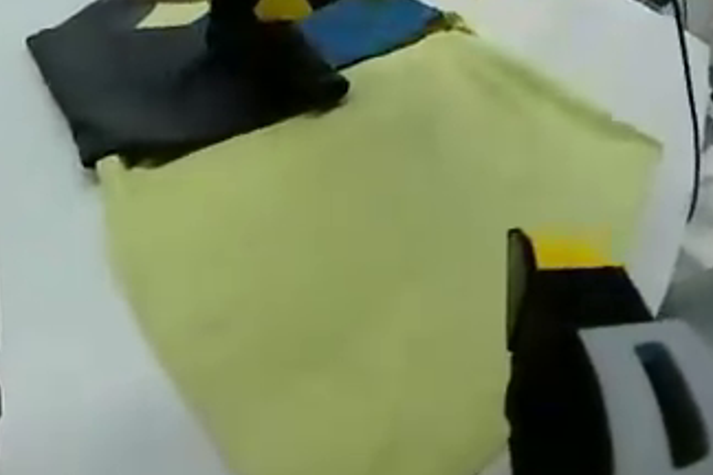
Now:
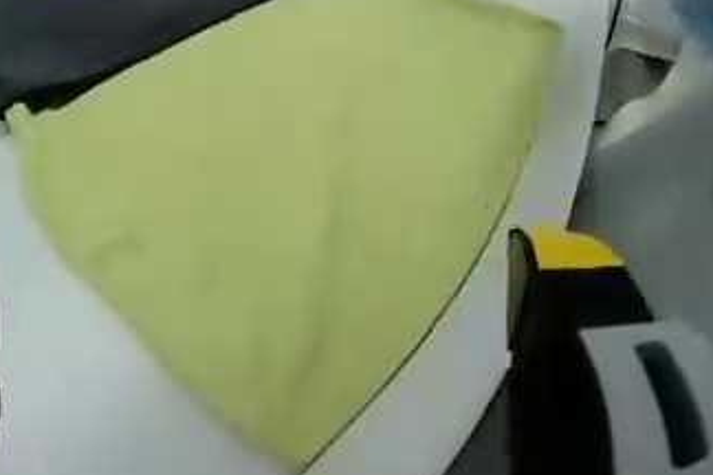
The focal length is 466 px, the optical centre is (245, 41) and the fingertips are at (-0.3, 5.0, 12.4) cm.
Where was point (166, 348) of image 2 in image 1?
[233, 451]
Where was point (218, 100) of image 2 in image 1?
[322, 187]
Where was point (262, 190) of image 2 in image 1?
[354, 292]
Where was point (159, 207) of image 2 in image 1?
[249, 297]
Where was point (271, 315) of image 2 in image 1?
[342, 424]
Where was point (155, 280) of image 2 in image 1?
[228, 373]
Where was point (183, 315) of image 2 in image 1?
[253, 413]
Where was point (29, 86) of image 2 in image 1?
[125, 138]
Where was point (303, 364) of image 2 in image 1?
out of view
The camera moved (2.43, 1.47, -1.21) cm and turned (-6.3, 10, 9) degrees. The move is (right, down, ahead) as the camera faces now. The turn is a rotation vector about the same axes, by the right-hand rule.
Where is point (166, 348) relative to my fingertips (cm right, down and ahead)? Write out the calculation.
Match in image 1: (233, 451)
Lens distortion: too large to triangulate
Estimated depth ≈ 15.5 cm
Right of the camera ≈ -3.2 cm
Down from the camera ≈ 12.3 cm
Offset = (right, down, depth) - fingertips = (-3.2, 12.3, 15.5) - (-0.3, 5.0, 12.4) = (-2.9, 7.3, 3.1) cm
Between the fingers? no
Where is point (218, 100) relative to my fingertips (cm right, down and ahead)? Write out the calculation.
Match in image 1: (322, 187)
Lens distortion: too large to triangulate
Estimated depth ≈ 26.5 cm
Right of the camera = (x - centre x) * depth / focal length = (218 - 245) * 26.5 / 466 = -1.5 cm
Down from the camera = (y - centre y) * depth / focal length = (100 - 41) * 26.5 / 466 = 3.4 cm
Offset = (right, down, depth) - fingertips = (-1.5, 3.4, 26.5) - (-0.3, 5.0, 12.4) = (-1.2, -1.6, 14.1) cm
Between the fingers? no
